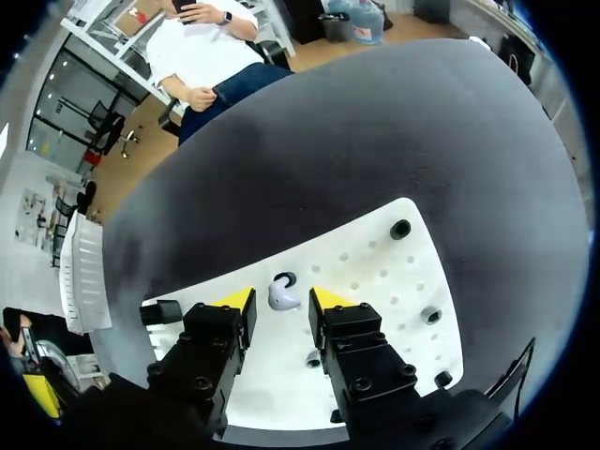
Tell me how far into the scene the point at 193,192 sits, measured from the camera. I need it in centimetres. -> Looks like 19.3 cm.
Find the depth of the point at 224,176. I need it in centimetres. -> 18.2 cm.
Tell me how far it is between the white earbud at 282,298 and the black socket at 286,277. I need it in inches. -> Straight line: 1.0 in.
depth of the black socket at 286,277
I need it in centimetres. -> About 12.1 cm from the camera.
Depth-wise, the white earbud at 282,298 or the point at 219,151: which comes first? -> Pretty sure it's the white earbud at 282,298.
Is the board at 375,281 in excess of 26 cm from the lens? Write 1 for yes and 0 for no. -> 0
